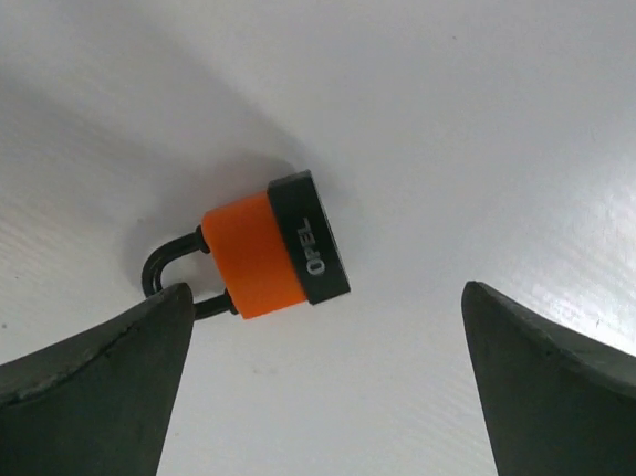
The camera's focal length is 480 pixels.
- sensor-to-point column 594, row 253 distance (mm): 203
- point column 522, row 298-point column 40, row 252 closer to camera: point column 40, row 252
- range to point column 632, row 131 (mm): 190
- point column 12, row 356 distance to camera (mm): 185
